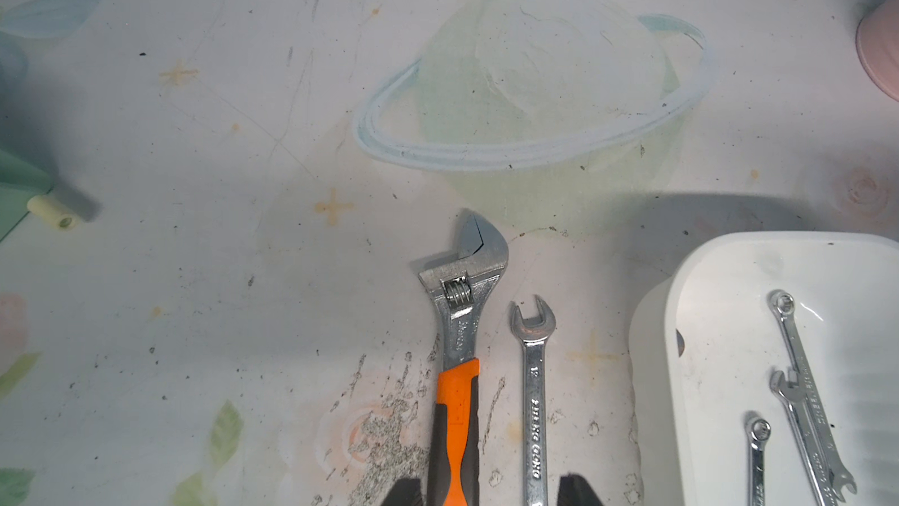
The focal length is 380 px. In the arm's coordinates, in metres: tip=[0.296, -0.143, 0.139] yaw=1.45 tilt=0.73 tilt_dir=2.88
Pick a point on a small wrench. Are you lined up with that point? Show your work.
Small wrench: pixel (781, 302)
Where the gripper would land if lowered straight down: (463, 419)
Gap right in the picture: about 0.212 m
Gap up in the picture: about 0.064 m
Picture right, in the arm's axes = (cos(yaw), sin(yaw)) = (cos(1.45), sin(1.45)) = (0.121, 0.993)
Picture up, in the arm's axes = (-sin(yaw), cos(yaw)) = (-0.993, 0.121)
Move = gap right * picture right + gap up * picture up = 0.212 * (0.121, 0.993) + 0.064 * (-0.993, 0.121) = (-0.038, 0.218) m
Target = tip + move = (0.296, -0.143) + (-0.038, 0.218) = (0.258, 0.075) m
Length of the move = sqrt((-0.038)^2 + 0.218^2) = 0.221 m
Lined up (within 0.02 m)? 0.221 >= 0.02, so no
